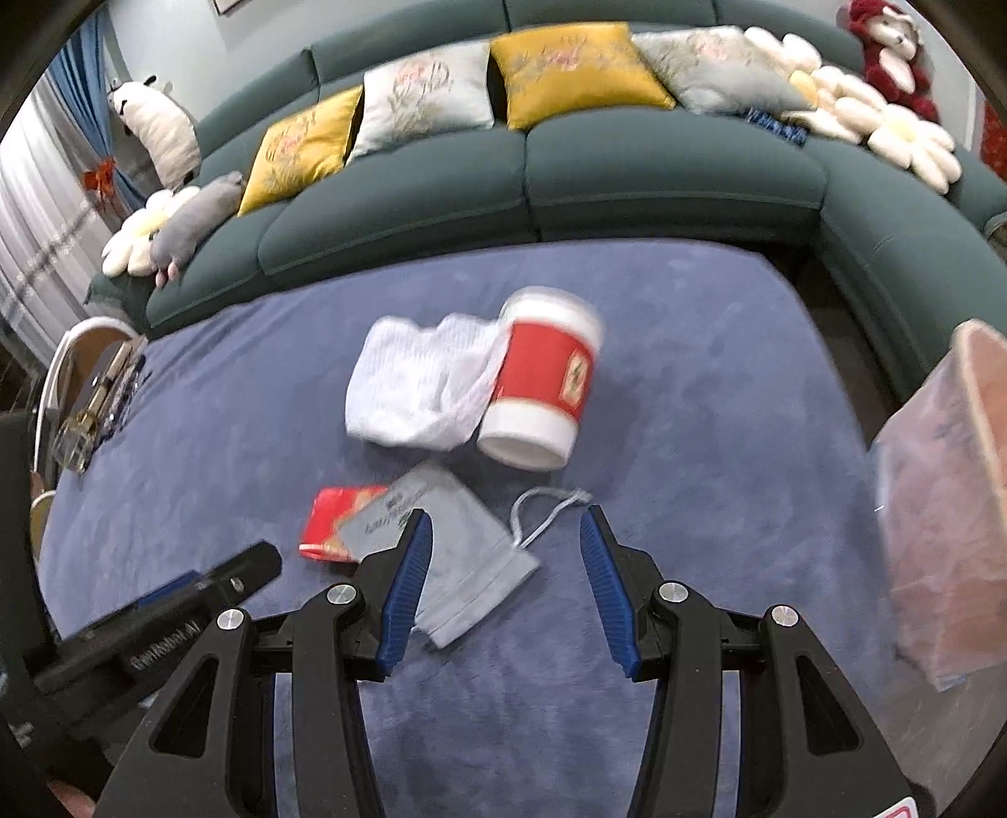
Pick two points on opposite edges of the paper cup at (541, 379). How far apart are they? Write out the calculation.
Actual size ≈ 5.2 cm
Edge pixels: (499, 371), (590, 389)
Apparent size = sqrt((590 - 499)^2 + (389 - 371)^2) = 93 px
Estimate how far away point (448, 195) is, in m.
0.696
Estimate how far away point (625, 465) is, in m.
0.218
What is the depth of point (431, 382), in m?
0.255
